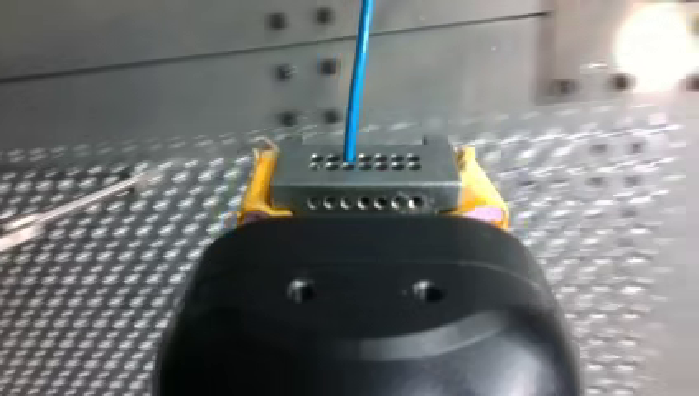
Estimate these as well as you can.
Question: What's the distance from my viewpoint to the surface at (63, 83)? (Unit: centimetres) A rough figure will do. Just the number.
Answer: 36

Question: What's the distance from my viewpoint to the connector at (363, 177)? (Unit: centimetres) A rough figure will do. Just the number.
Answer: 11

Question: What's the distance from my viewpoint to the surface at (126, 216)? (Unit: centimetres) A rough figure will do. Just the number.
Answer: 38

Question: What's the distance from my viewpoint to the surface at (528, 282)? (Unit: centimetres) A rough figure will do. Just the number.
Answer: 8

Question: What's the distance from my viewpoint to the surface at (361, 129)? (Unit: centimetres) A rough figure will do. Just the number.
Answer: 33

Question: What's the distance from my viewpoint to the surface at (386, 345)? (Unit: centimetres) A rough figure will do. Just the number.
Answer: 6

